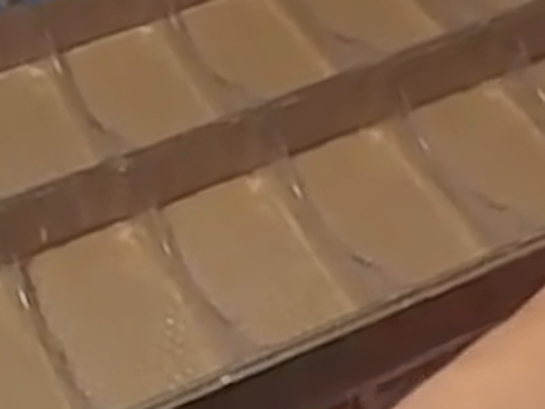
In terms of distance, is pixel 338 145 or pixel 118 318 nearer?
pixel 118 318

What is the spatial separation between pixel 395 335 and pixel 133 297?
14.3 centimetres

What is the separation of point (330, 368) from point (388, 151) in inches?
7.28

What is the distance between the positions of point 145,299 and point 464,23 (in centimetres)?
25.8

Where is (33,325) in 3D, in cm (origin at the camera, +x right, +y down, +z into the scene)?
(-12.4, 6.3, 63.6)

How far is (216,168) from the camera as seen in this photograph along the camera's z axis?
2.343 feet

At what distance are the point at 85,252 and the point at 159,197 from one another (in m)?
0.06

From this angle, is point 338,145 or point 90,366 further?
point 338,145

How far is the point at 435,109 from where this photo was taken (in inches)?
30.06

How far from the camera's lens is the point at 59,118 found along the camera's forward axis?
2.532ft

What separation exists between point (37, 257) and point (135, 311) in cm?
6.7

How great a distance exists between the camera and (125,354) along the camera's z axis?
63.6 centimetres

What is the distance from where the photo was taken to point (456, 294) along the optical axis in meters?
0.62

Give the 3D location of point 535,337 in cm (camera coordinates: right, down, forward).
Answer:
(6.1, 3.1, 29.4)

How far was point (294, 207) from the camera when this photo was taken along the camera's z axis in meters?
0.68

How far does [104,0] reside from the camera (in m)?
0.78

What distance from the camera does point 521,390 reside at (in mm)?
279

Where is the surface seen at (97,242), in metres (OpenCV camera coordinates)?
(-0.099, 0.022, 0.689)

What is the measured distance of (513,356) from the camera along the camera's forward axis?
0.936 feet

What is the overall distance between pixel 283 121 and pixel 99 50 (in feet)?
0.50

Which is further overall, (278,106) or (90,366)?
(278,106)
